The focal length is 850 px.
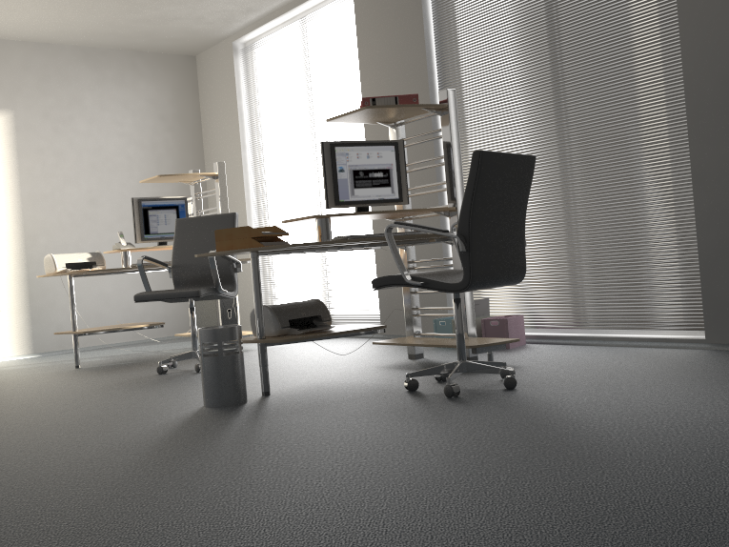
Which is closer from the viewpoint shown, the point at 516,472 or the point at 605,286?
the point at 516,472

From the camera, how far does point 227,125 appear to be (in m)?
8.58

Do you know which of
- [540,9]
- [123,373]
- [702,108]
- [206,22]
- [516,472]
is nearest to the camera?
[516,472]

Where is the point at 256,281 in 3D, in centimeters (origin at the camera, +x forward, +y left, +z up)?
(416, 53, -4)

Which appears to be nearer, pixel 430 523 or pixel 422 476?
pixel 430 523

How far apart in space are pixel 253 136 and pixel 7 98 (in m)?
2.34

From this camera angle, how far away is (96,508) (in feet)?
7.60

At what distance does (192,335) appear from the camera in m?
5.67

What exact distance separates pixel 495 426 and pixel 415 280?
95 centimetres

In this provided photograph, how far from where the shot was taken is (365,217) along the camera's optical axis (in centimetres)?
484

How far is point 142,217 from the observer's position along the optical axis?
6881 mm

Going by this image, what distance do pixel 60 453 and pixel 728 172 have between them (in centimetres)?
350

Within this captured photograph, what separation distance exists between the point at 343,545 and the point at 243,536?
0.86ft

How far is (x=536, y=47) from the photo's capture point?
546cm

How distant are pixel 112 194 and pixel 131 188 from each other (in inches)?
8.5

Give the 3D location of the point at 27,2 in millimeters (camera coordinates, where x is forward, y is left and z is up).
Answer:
(6871, 2781, 2235)

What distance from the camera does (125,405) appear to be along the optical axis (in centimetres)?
423

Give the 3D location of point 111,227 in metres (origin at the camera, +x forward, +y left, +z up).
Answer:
(8.36, 2.53, 0.46)

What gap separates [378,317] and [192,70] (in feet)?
12.5

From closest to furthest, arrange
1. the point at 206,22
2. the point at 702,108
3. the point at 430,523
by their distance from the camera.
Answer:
the point at 430,523, the point at 702,108, the point at 206,22

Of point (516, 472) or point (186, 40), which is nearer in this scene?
point (516, 472)

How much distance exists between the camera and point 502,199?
3.77 metres

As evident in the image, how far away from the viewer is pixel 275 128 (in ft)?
26.1
